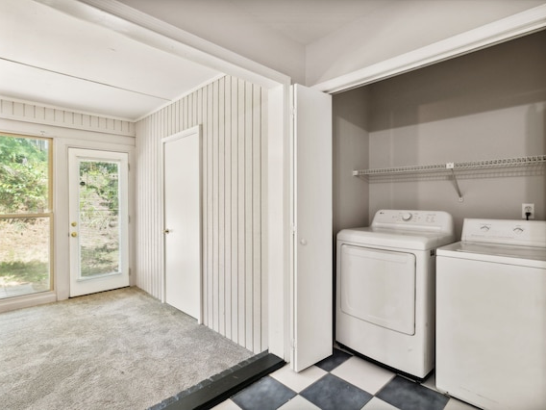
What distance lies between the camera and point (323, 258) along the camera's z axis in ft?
7.56

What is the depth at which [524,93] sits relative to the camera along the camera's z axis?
86.6 inches

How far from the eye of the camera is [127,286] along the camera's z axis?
4.46 m

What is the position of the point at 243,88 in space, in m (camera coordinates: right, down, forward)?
(-0.26, -1.03, 2.60)

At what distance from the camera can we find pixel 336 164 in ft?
8.79

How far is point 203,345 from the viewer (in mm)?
2679

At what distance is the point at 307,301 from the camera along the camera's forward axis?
2.19 meters

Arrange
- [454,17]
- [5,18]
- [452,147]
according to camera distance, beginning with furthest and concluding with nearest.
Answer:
[452,147]
[5,18]
[454,17]

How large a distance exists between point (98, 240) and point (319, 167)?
3563mm

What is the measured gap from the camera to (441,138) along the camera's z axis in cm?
263

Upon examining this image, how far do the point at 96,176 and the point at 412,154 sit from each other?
410cm

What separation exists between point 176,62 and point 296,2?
121 centimetres

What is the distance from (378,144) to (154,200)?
9.69 ft

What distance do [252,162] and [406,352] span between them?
6.03ft

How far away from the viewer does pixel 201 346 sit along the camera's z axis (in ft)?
8.67

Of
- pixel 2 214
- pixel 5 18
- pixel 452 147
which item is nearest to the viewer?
pixel 5 18

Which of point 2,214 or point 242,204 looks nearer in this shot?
point 242,204

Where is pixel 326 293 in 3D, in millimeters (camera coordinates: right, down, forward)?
(419, 695, 2333)

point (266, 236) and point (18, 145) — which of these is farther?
point (18, 145)

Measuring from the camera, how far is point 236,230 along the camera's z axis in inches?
107

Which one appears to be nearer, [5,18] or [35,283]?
[5,18]

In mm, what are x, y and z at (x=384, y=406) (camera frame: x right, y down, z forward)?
(672, 1223, 1799)

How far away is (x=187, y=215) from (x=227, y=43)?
2010 millimetres
